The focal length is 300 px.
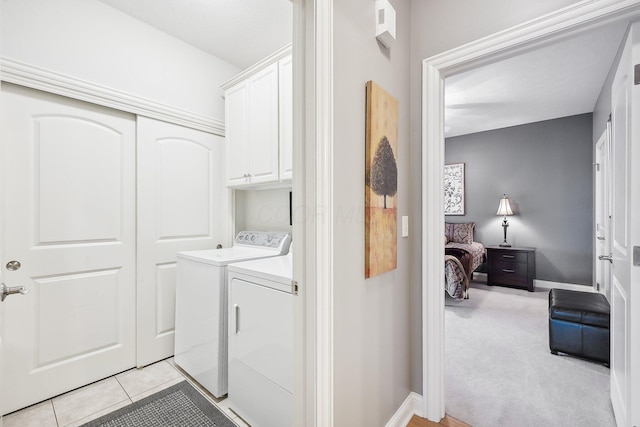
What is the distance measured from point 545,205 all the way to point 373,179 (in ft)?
15.3

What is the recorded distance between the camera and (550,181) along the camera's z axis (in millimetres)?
4746

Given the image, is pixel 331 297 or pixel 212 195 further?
pixel 212 195

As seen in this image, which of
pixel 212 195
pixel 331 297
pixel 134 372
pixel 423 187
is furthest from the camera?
pixel 212 195

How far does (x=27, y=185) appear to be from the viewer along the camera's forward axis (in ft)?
6.46

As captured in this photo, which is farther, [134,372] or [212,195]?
[212,195]

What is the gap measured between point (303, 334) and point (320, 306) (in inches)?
6.0

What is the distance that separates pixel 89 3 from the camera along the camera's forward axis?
2195 millimetres

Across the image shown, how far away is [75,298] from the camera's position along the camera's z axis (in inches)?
84.3

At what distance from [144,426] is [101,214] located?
4.79ft

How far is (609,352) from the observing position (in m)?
2.35

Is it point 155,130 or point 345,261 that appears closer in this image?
point 345,261

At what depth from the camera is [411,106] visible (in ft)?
6.15

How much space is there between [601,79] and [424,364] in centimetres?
379

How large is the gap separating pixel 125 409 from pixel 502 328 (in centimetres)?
338

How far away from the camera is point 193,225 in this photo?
275cm

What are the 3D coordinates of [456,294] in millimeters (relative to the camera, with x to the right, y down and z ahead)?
(1657, 983, 3686)

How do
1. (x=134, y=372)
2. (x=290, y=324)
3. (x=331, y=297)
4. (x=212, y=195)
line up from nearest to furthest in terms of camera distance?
(x=331, y=297) → (x=290, y=324) → (x=134, y=372) → (x=212, y=195)

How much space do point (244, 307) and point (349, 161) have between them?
3.45 feet

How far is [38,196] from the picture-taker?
2010 millimetres

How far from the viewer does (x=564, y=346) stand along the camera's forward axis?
99.6 inches

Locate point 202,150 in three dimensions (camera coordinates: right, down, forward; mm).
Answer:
(-1095, -587, 2830)

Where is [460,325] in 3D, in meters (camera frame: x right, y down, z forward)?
(1.51, 1.20, 3.25)
